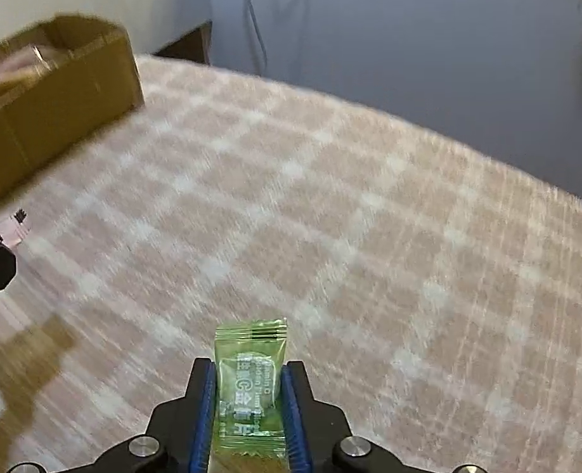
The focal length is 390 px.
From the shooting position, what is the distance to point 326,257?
0.185 metres

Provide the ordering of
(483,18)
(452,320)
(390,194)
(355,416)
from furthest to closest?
(483,18)
(390,194)
(452,320)
(355,416)

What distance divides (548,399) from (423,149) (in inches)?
6.51

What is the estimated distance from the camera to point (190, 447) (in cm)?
7.3

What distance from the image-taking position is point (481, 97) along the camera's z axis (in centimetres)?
57.8

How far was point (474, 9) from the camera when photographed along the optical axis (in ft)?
1.574

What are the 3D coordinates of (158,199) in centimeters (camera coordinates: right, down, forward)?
(-7.3, -2.2, 20.8)

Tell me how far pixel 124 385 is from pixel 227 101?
0.679ft

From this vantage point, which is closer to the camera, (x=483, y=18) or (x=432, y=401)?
(x=432, y=401)

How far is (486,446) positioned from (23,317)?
0.221 m

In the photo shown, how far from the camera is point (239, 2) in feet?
2.180

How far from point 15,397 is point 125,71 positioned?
0.722 feet

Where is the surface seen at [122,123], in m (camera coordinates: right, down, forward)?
(-0.119, -0.084, 0.256)

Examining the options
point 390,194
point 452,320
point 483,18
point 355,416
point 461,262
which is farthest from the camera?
point 483,18

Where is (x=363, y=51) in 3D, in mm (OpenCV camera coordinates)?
(135, -329, 632)

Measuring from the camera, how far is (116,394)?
0.138 meters

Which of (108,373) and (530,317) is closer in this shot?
(108,373)

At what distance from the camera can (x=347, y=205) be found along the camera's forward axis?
0.207 metres

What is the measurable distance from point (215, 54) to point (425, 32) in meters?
0.454

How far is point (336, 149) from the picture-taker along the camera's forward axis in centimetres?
23.6

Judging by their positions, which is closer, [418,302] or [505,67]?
[418,302]

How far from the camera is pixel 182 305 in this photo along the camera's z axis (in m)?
0.167
